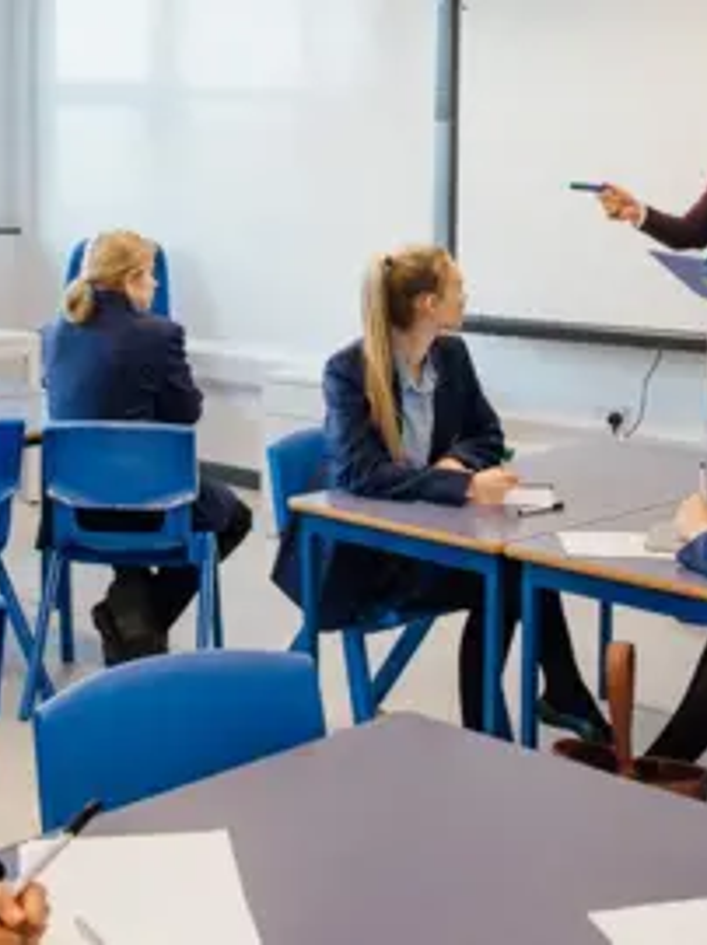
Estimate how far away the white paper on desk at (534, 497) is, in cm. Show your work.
Edges: (506, 494), (558, 499)
Real size ≈ 11.2 cm
Apparent size = √((558 − 506)² + (499 − 494)²) = 52 px
Focal length ≈ 1770 px
Distance from the camera = focal length × real size / apparent size = 1770 × 11.2 / 52 = 381.2 cm
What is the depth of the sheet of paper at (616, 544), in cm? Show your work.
Edges: (562, 548), (672, 550)
Real size ≈ 21.4 cm
Apparent size = √((672 − 562)² + (550 − 548)²) = 110 px
Distance from the camera = focal length × real size / apparent size = 1770 × 21.4 / 110 = 344.3 cm
